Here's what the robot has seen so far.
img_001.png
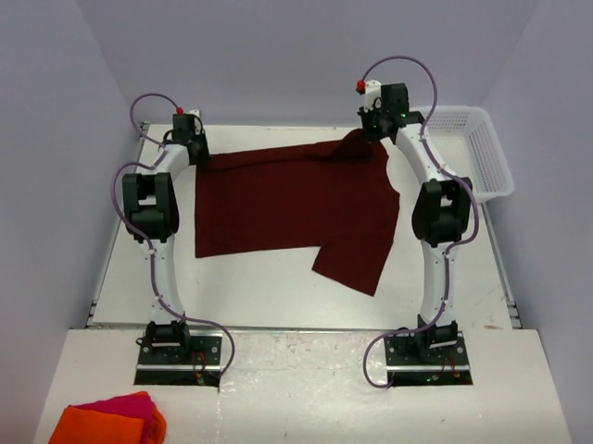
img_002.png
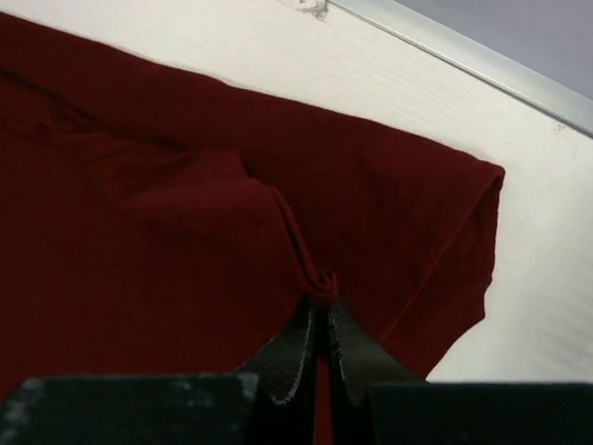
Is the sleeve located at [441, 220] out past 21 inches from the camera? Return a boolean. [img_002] false
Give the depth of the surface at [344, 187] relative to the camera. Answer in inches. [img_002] about 10 inches
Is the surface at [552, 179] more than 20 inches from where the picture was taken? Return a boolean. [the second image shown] false
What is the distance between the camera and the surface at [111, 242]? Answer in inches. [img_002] about 10 inches
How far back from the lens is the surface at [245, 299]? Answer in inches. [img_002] about 9 inches
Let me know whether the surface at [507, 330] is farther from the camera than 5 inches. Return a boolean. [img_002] true
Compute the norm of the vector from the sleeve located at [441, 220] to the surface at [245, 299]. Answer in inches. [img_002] about 5 inches
